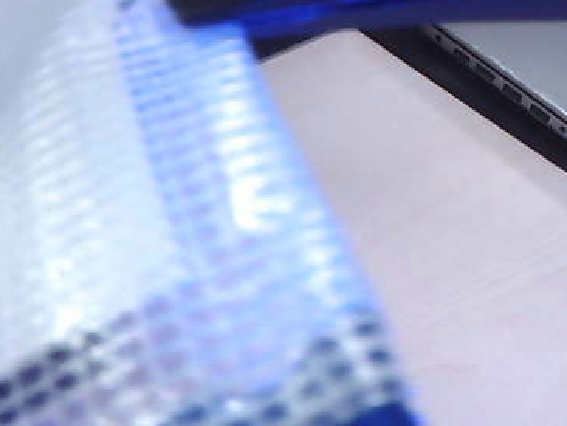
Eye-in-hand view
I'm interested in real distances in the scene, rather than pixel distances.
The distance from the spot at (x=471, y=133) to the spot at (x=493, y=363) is 15.1 centimeters.
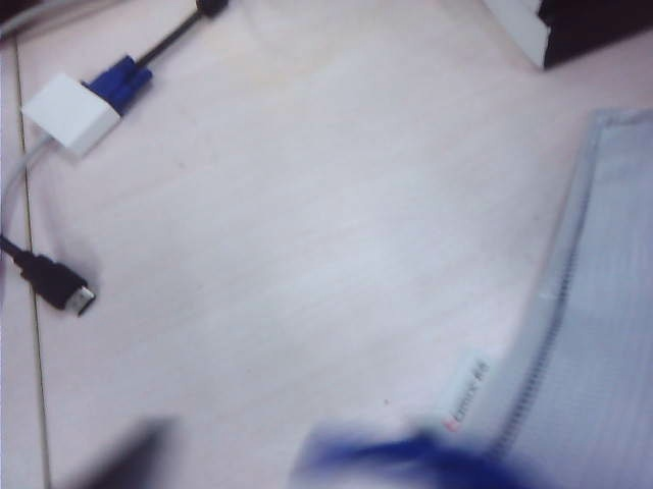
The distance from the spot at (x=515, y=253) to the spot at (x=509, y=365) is 5.6 centimeters.
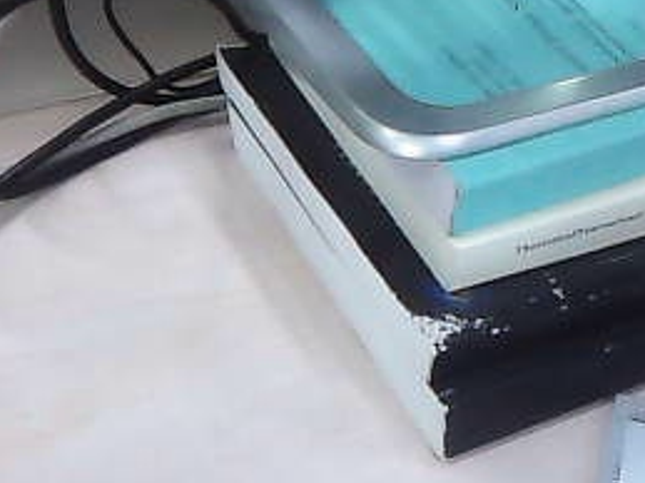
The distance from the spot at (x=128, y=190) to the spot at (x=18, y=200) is 4.6 centimeters.
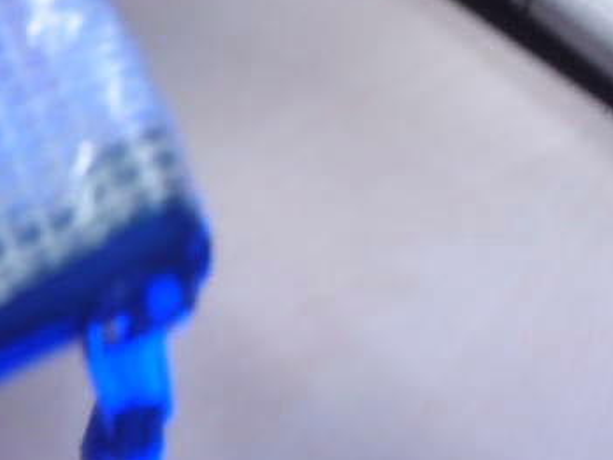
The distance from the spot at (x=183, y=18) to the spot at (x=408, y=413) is 19.9 centimeters.
